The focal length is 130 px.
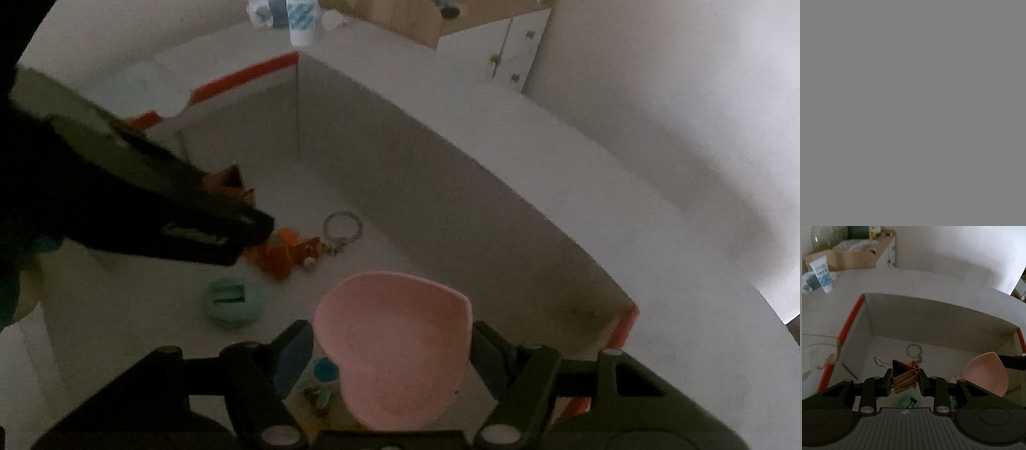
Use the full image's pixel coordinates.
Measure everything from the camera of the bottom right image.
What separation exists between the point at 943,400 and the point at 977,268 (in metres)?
1.245

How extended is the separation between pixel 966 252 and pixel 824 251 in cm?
101.6

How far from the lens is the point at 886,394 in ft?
0.322

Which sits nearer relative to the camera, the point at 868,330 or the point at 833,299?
the point at 868,330

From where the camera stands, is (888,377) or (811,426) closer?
(811,426)

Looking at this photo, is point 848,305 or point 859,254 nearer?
point 848,305

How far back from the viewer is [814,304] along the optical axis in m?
0.299

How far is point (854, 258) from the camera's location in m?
0.383

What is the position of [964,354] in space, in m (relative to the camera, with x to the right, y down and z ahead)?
(0.105, 0.034, 0.255)

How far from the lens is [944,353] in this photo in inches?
9.94

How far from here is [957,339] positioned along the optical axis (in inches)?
9.23

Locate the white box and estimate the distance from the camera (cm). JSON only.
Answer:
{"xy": [923, 315], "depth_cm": 20.0}

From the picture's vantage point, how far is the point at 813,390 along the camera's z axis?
0.177 m

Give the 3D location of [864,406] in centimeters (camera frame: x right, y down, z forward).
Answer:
(-2.6, 3.7, 5.9)

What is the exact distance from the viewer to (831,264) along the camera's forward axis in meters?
0.381

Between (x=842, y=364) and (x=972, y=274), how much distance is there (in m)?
1.252

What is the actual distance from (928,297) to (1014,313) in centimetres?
34.7

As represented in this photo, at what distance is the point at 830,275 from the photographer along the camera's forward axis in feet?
1.207

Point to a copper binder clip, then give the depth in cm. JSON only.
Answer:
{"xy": [904, 374], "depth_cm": 13.4}
